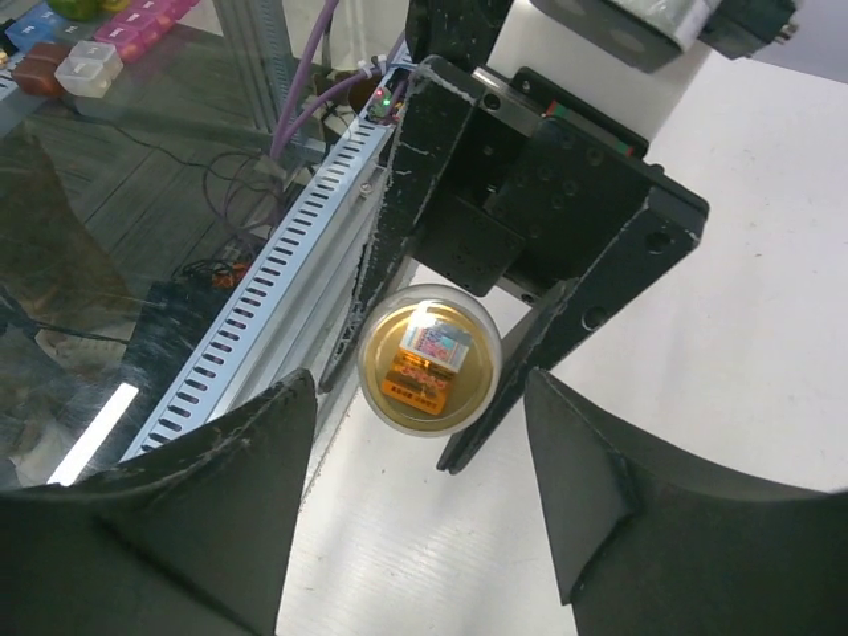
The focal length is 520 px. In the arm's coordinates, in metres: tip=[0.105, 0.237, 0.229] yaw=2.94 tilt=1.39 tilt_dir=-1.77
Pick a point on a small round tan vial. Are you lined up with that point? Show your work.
Small round tan vial: at (431, 361)
Where the gripper would land if it went straight down: (421, 382)
Gap right in the image ≈ 0.002 m
Gap up in the image ≈ 0.004 m
Image right, in the arm's axes = (cos(yaw), sin(yaw)) = (cos(2.94), sin(2.94)) = (-0.980, 0.200)
Image up, in the arm's axes = (-sin(yaw), cos(yaw)) = (-0.200, -0.980)
Move = gap right × image right + gap up × image up = 0.002 × (-0.980, 0.200) + 0.004 × (-0.200, -0.980) = (-0.003, -0.004) m
New position = tip + move = (0.105, 0.237) + (-0.003, -0.004) = (0.102, 0.233) m
Length of the move = √((-0.003)² + (-0.004)²) = 0.005 m
Lined up (within 0.02 m)? 0.005 < 0.02, so yes
